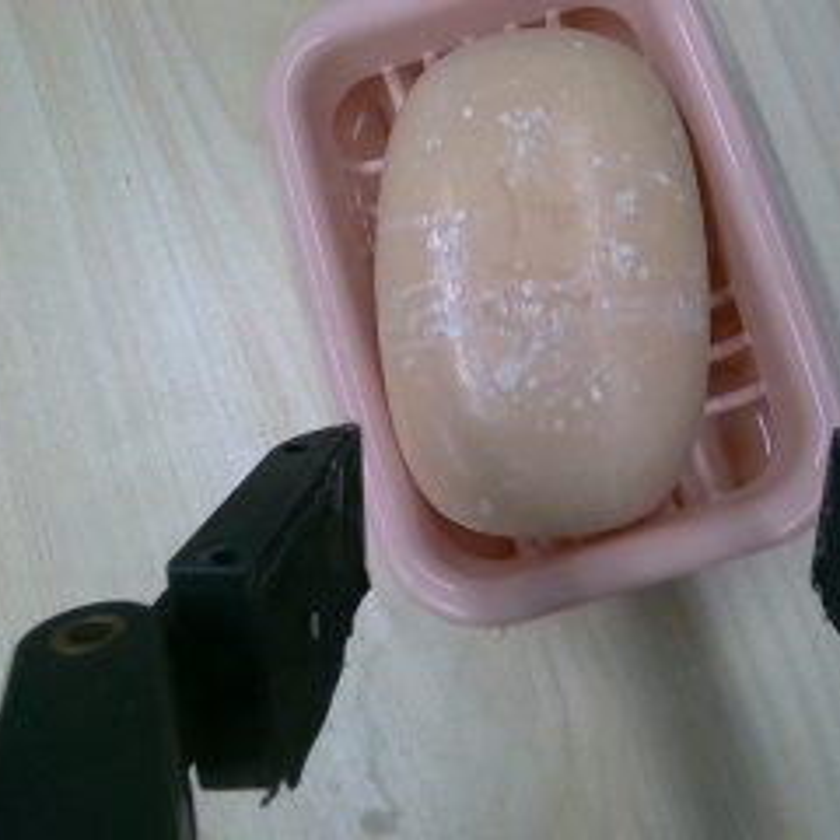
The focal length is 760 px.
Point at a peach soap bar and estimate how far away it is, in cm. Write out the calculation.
Pixel: (540, 285)
Endpoints: (376, 285), (705, 285)
Apparent span = 705 − 376 = 329 px
Actual span ≈ 5.6 cm
Depth = focal length × actual span ÷ apparent span = 760 × 5.6 ÷ 329 = 12.9 cm
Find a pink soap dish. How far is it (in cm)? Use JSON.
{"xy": [341, 229], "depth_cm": 14.3}
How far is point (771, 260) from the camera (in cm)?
13.3
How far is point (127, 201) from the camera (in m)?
0.179
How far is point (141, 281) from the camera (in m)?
0.177
